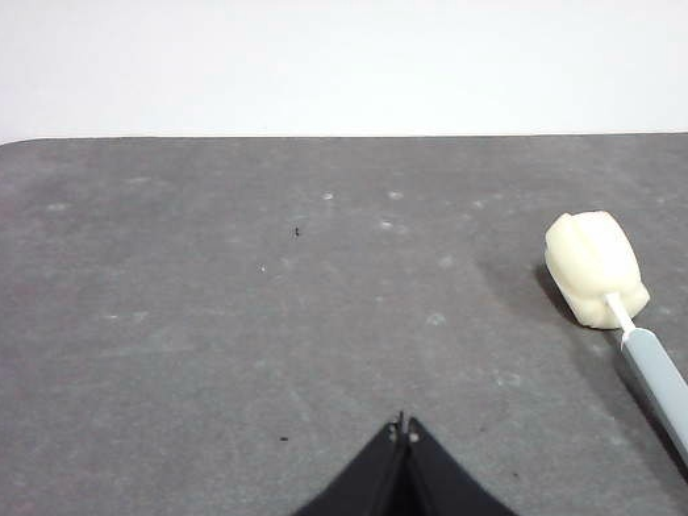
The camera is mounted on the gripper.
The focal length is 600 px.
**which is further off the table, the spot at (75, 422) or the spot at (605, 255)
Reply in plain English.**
The spot at (605, 255) is higher.

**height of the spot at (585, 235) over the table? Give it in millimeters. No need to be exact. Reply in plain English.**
Its height is 53 mm.

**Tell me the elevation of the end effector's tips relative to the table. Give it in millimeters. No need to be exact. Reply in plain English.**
The tips are 117 mm up.

